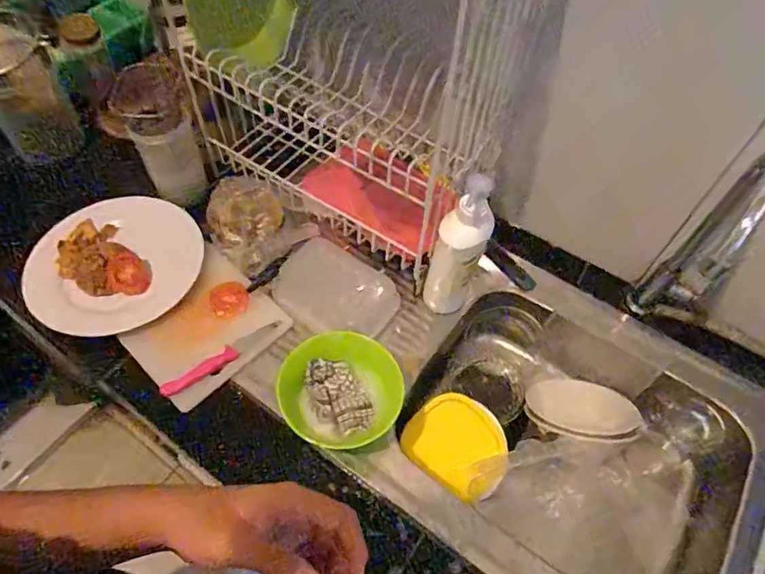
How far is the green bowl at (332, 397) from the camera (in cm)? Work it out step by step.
Edge pixels: (275, 388), (404, 388)
True size ~ 16.5 cm
Size in the image = 404 - 275 = 129 px
Focal length ~ 520 px
Distance from the camera = focal length * true size / size in the image = 520 * 16.5 / 129 = 66.5 cm
